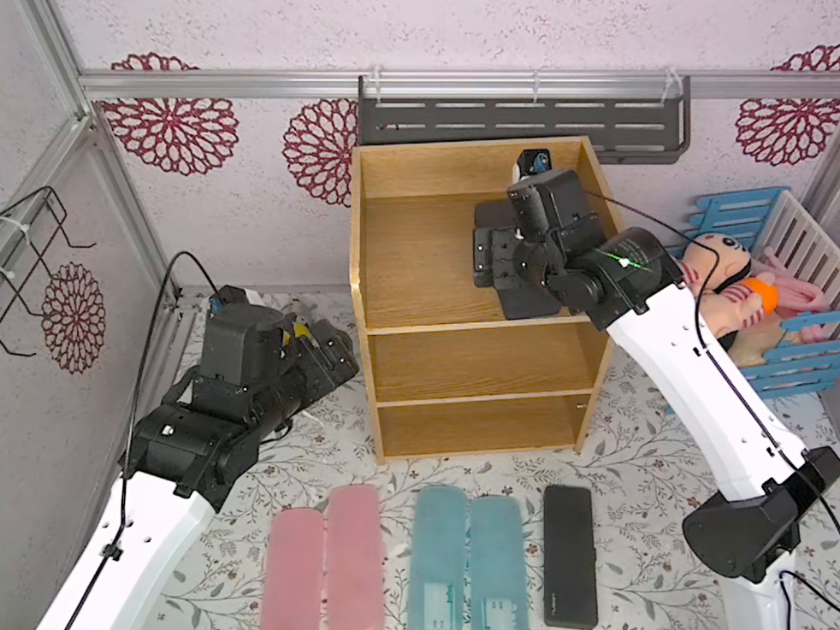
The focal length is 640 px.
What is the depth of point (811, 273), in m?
1.062
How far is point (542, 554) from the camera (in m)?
0.898
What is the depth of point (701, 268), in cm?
109.4
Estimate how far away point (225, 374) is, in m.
0.520
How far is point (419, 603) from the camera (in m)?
0.848
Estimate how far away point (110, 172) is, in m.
1.034
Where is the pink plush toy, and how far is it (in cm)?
(795, 296), 104.7 cm
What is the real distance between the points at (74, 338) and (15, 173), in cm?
25.6
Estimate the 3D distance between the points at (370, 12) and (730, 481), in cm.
76.3
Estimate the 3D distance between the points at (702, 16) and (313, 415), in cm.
83.3
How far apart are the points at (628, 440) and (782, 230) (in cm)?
47.4
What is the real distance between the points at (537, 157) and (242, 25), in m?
0.518
